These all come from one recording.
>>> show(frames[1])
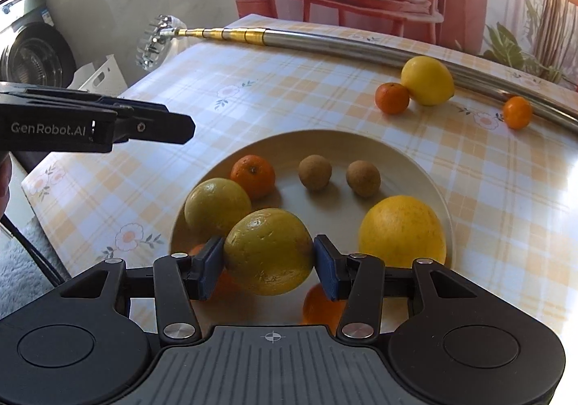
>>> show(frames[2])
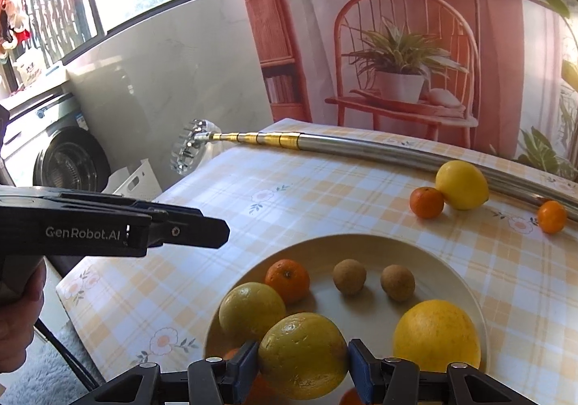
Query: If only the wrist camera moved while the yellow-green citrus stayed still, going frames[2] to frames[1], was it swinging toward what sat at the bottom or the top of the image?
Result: the bottom
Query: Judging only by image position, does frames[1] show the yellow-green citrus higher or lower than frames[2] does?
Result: higher
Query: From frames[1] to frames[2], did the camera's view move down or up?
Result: up
